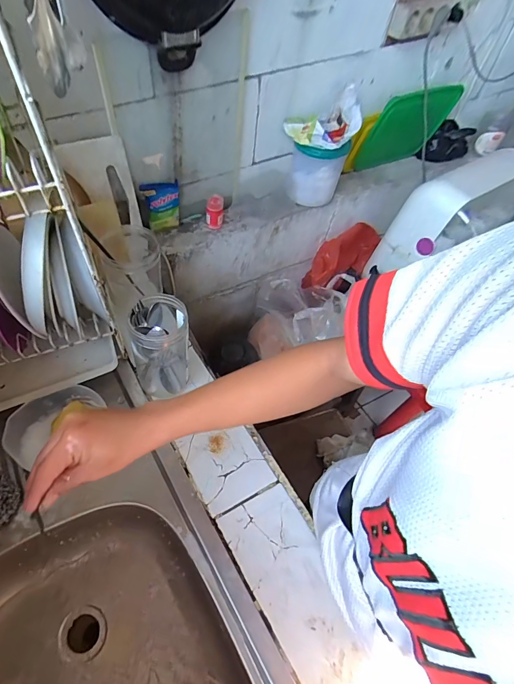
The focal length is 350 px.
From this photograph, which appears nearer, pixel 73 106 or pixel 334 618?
pixel 334 618

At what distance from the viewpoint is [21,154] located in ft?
1.52

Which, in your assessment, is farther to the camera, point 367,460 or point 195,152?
point 195,152

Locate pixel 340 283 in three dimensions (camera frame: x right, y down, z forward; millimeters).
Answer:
(222, -156, 1068)

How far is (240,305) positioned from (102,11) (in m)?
0.77

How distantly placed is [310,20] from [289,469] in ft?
3.41

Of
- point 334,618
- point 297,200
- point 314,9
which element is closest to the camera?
point 334,618

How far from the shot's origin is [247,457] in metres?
0.56

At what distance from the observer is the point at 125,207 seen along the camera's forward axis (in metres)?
0.82

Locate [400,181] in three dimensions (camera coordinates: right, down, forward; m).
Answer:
(0.418, -0.480, 1.199)

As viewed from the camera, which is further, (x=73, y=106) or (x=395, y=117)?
(x=395, y=117)

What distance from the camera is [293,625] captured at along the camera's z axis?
43.0cm

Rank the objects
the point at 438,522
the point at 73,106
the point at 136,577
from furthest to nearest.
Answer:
the point at 73,106
the point at 136,577
the point at 438,522

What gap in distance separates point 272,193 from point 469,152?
753mm

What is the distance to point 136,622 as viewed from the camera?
481 millimetres

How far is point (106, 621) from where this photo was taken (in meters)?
0.47

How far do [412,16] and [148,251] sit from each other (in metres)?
0.82

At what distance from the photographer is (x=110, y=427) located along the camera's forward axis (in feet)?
1.01

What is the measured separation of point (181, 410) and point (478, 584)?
10.18 inches

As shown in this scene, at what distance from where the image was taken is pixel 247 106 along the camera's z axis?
89.1cm

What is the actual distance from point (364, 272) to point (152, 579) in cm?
97.3

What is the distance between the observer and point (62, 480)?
298mm

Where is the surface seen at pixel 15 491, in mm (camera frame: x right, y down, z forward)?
(-361, 225, 454)
